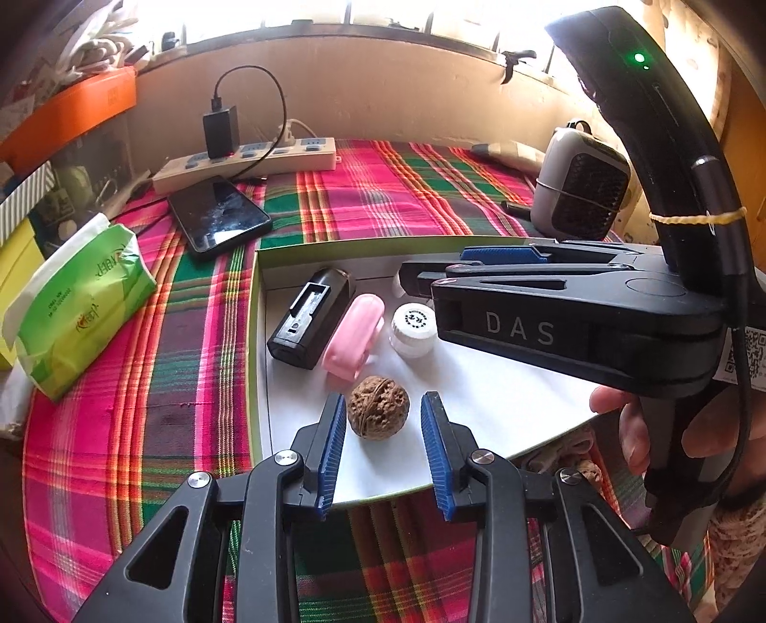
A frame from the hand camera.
### Moving straight from the camera at a steady speed, which of the small white bottle at (413, 331) or the white power strip would be reached sooner?
the small white bottle

### When rendering a z-buffer whose values increase with distance from the camera, which has the larger value, the white power strip or the small white bottle at (413, 331)?
the white power strip

